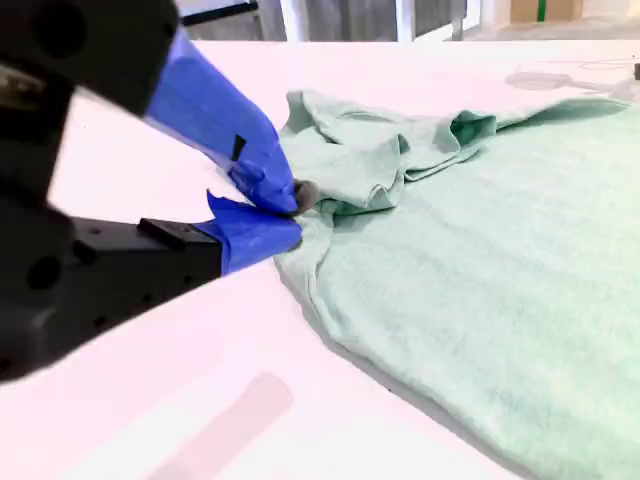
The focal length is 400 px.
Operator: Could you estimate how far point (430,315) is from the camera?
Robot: 12.4 centimeters
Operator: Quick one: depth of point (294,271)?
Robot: 14.6 centimeters
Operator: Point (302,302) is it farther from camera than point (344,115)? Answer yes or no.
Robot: no
